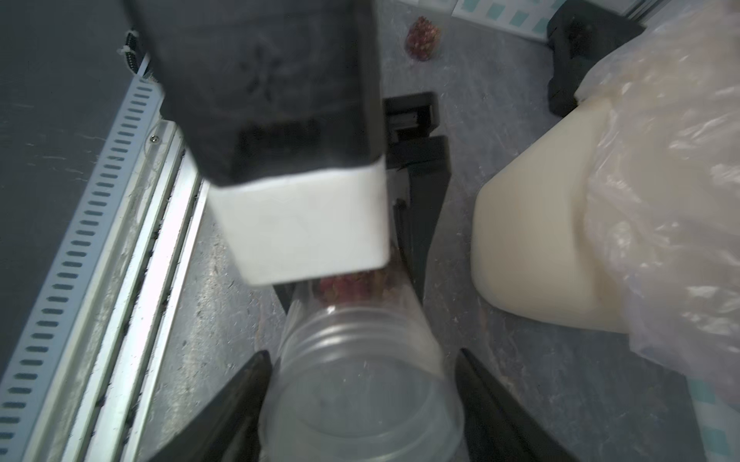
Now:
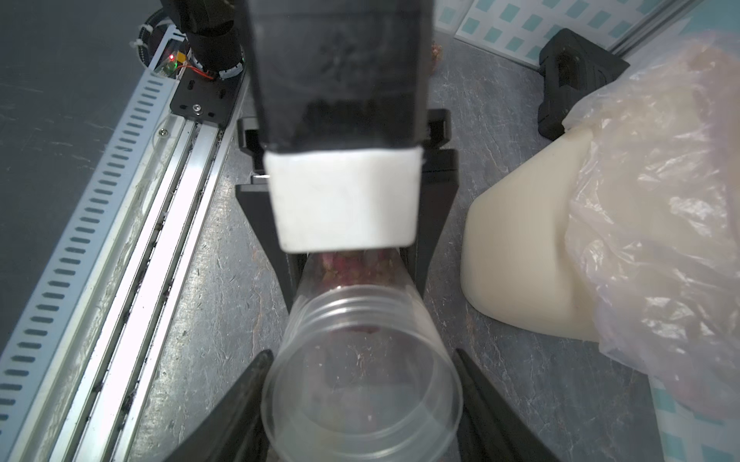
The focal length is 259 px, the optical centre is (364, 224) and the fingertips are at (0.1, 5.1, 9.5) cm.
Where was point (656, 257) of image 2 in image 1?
[697, 238]
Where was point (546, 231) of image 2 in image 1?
[562, 215]
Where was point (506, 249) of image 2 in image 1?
[518, 238]
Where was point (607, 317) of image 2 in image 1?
[638, 311]
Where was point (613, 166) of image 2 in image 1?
[637, 135]
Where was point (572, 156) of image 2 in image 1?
[588, 130]
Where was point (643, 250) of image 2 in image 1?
[681, 231]
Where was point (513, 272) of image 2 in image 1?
[528, 262]
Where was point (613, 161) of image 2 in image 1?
[637, 129]
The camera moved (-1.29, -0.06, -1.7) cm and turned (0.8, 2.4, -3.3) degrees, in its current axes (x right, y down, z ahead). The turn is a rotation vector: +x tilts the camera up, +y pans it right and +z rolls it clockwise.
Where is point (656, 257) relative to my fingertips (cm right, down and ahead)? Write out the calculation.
Match in image 1: (697, 238)
Lens distortion: small
Corrected for the turn = (697, 238) rotated by (-0.8, -2.4, 3.3) degrees = (669, 259)
Parallax in x = 669 - 656 = 13 px
Pixels from centre = 669 - 364 = 305 px
Depth = (focal length * move right - pixels from centre * move ahead) / parallax = (259 * (-1.29) - 305 * (-1.7)) / 13 = (-334.11 - (-518.5)) / 13 = 184.39 / 13 = 14.2 cm
Right of the camera = (x - centre x) * depth / focal length = (656 - 364) * 14.2 / 259 = 16.0 cm
Down from the camera = (y - centre y) * depth / focal length = (257 - 224) * 14.2 / 259 = 1.8 cm
From the fingertips = (right, down, depth) - fingertips = (16.0, 1.8, 14.2) - (0.1, 5.1, 9.5) = (15.9, -3.3, 4.7) cm
Between the fingers? no
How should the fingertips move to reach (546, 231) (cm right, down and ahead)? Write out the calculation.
Match in image 1: (562, 215)
Lens distortion: small
Corrected for the turn = (562, 215) rotated by (-0.8, -2.4, 3.3) degrees = (545, 230)
Parallax in x = 545 - 546 = -1 px, too small to triangulate
Depth by eye: about 24.2 cm
Right of the camera = (x - centre x) * depth / focal length = (546 - 364) * 24.2 / 259 = 17.0 cm
Down from the camera = (y - centre y) * depth / focal length = (231 - 224) * 24.2 / 259 = 0.7 cm
From the fingertips = (right, down, depth) - fingertips = (17.0, 0.7, 24.2) - (0.1, 5.1, 9.5) = (16.9, -4.4, 14.7) cm
Between the fingers? no
